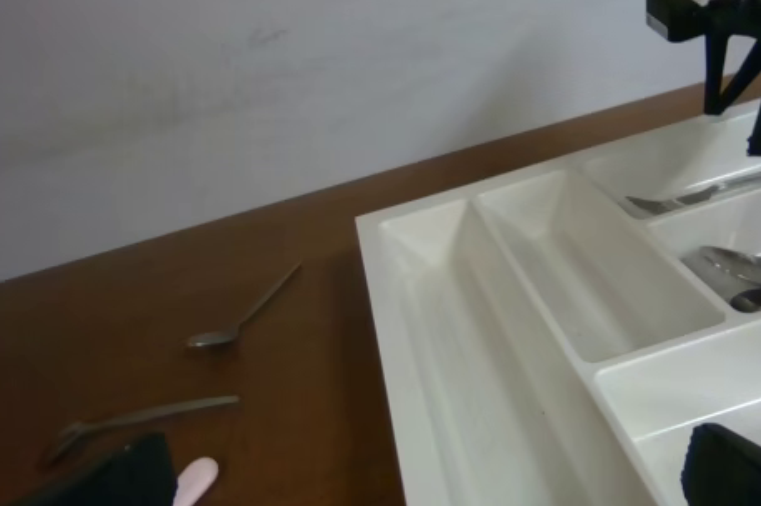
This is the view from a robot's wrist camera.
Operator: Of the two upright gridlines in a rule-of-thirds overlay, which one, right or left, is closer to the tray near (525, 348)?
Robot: right
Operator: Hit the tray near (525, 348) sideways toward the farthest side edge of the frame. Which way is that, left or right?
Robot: left
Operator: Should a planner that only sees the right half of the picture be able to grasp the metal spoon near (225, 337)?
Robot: no
